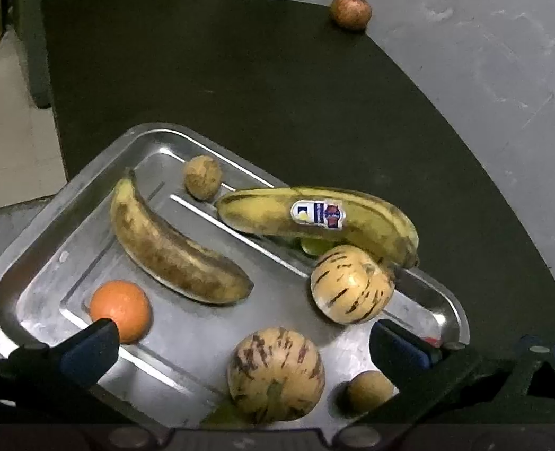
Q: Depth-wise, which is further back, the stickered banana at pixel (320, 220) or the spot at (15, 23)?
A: The spot at (15, 23)
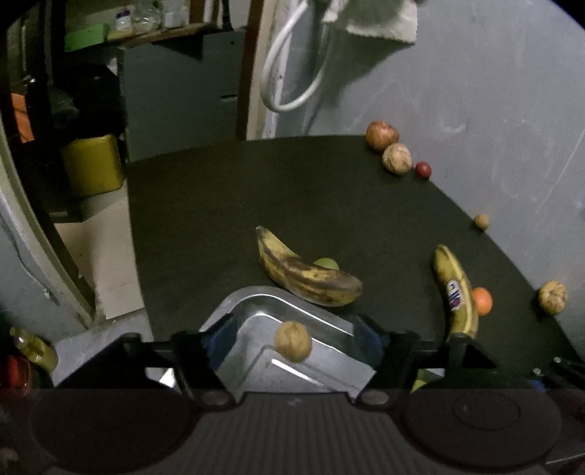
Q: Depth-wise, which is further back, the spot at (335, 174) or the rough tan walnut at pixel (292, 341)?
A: The spot at (335, 174)
